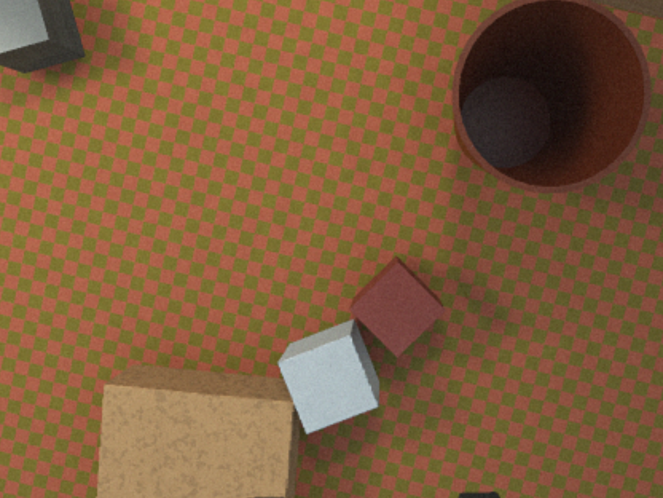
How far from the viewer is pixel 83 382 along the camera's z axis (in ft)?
1.291

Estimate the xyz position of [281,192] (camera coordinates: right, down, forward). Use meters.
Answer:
(-0.031, -0.036, 0.370)

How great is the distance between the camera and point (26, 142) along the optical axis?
38.3 centimetres

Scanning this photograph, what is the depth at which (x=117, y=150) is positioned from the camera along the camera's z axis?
378mm

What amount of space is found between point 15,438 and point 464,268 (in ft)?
1.014

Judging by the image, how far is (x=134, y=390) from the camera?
34.7 cm

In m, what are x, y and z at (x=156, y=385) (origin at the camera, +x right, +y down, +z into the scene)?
(-0.100, 0.078, 0.353)

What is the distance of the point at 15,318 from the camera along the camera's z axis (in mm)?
394

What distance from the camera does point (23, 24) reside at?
33.5cm

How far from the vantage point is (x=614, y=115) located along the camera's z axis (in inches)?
10.64

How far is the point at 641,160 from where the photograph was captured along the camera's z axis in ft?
1.139
